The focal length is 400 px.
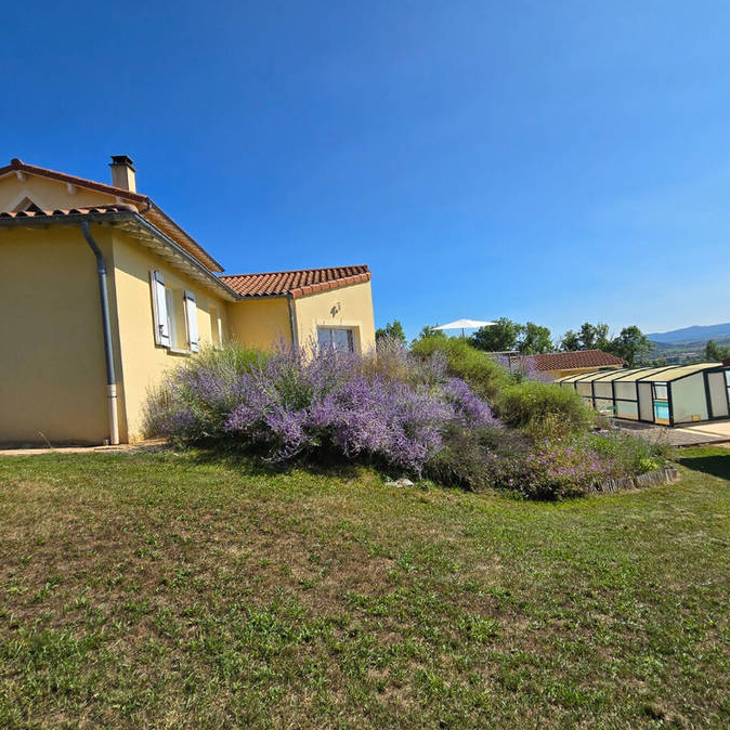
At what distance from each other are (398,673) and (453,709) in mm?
333

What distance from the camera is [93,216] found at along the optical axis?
6.21m

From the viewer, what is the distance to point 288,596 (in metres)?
2.72

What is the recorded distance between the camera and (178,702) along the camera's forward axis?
6.27 ft

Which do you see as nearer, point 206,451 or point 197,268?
point 206,451

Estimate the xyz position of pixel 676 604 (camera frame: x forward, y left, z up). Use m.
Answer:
(2.80, -2.33, -1.79)

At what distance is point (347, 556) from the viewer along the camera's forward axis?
3304 millimetres

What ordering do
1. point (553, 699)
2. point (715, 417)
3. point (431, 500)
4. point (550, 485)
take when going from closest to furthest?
point (553, 699) → point (431, 500) → point (550, 485) → point (715, 417)

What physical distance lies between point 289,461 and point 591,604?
3.88 meters

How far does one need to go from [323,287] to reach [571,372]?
26033 mm

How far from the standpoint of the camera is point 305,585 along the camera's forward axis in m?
2.85

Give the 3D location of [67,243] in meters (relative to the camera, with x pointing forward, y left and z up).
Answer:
(6.66, 4.70, 1.93)

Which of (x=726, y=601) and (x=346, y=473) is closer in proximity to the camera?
(x=726, y=601)

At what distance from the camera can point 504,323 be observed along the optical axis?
143 feet

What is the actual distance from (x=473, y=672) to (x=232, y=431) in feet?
15.5

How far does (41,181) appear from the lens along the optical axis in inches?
363

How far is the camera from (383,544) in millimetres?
3581

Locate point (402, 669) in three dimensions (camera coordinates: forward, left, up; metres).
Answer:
(2.15, -0.21, -1.68)

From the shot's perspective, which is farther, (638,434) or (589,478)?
(638,434)

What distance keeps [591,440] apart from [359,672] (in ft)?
25.0

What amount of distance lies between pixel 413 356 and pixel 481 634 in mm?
8451

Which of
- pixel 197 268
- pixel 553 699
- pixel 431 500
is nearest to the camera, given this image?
pixel 553 699

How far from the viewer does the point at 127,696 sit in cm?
193
